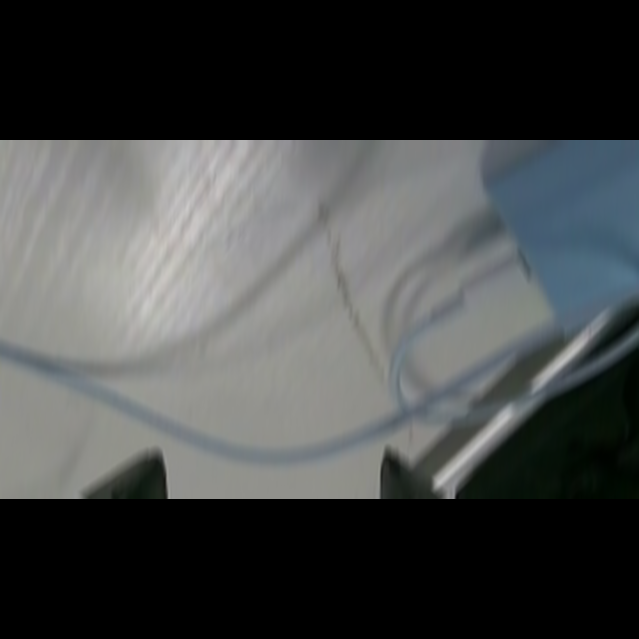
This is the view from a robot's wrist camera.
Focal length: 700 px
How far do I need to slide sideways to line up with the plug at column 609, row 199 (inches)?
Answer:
right: 2.9 inches
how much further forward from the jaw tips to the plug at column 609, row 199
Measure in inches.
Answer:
approx. 1.9 inches
